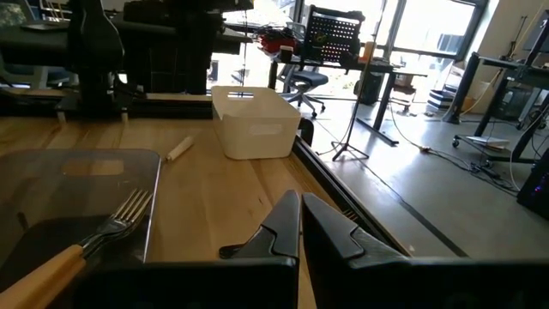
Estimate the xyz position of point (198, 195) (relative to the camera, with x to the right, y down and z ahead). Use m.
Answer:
(-0.111, 0.055, 0.380)

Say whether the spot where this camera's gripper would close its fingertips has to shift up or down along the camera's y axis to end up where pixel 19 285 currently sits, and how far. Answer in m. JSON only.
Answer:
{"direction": "down", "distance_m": 0.073}

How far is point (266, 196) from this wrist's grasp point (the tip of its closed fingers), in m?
0.292

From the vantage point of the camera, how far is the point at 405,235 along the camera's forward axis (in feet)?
5.656

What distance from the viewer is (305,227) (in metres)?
0.086

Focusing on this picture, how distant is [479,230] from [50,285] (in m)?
2.288

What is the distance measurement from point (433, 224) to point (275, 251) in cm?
212.1

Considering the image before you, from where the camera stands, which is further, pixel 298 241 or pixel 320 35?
pixel 320 35

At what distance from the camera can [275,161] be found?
49.6 centimetres

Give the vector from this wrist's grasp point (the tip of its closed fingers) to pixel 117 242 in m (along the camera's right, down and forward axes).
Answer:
(-0.174, 0.070, 0.169)

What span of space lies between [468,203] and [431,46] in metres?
3.251

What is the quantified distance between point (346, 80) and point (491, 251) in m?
2.880

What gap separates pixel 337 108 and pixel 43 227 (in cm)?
390.4

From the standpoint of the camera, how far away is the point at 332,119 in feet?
11.590

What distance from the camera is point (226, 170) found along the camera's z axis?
44.7 centimetres

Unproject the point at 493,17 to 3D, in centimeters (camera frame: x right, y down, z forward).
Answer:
(321.9, -206.6, 415.0)

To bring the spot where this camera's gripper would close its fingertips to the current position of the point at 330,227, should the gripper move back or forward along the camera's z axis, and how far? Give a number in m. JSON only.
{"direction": "back", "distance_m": 0.035}

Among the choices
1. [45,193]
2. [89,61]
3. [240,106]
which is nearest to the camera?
[45,193]

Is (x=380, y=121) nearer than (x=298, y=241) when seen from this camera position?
No

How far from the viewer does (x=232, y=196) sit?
0.388m

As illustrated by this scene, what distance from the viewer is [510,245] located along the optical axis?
5.793 ft

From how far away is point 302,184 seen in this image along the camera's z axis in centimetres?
44.0

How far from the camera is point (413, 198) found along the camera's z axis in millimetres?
2122

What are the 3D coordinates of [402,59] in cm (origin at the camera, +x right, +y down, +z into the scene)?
(195.2, -151.1, 439.8)

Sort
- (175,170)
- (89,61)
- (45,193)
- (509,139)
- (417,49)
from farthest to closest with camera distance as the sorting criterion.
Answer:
(417,49)
(509,139)
(89,61)
(175,170)
(45,193)

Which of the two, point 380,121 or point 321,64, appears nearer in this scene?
point 321,64

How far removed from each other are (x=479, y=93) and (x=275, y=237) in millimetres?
5052
